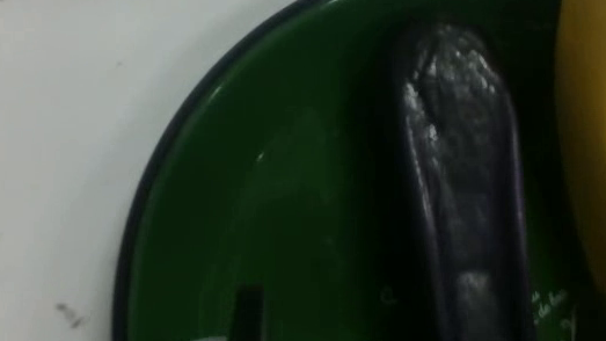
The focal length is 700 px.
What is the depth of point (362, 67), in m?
0.24
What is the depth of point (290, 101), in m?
0.24
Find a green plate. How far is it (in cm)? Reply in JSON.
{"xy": [269, 188], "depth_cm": 24.4}
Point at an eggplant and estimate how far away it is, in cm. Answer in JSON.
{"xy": [457, 124], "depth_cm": 21.7}
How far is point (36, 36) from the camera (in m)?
0.26
